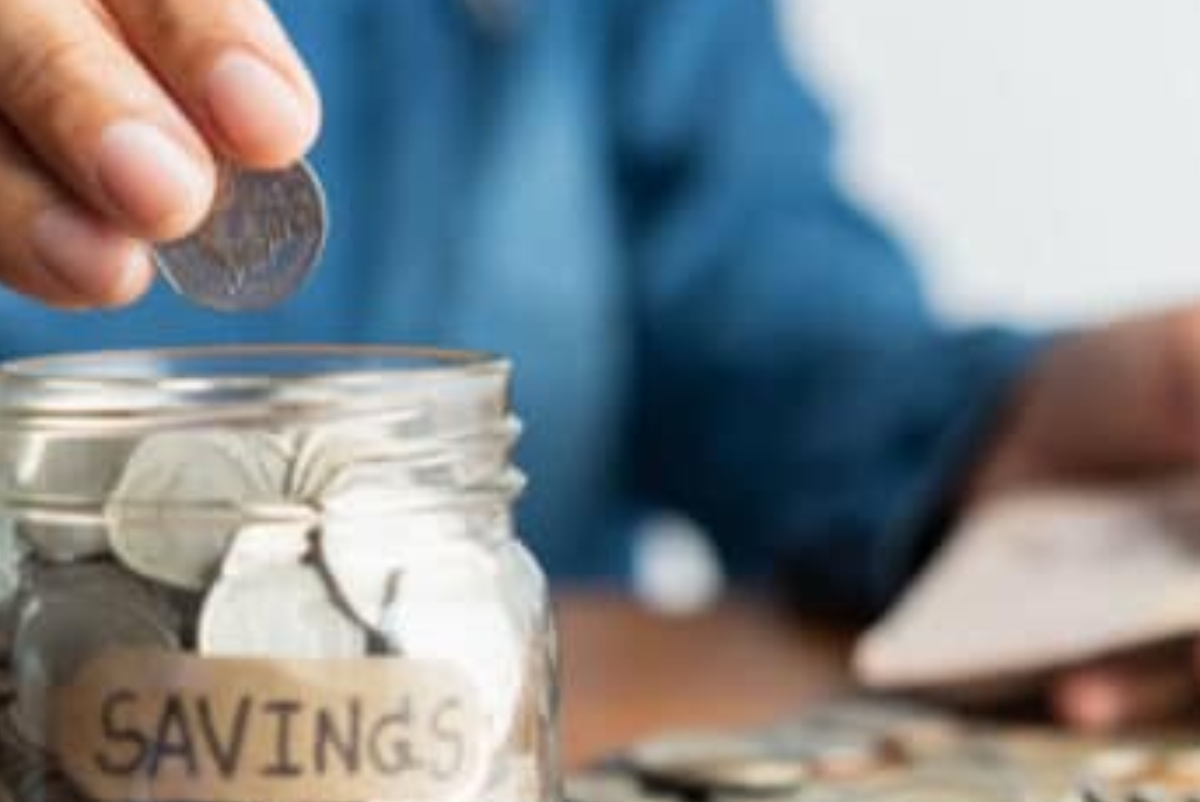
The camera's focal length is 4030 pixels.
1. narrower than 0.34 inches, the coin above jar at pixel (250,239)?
No.
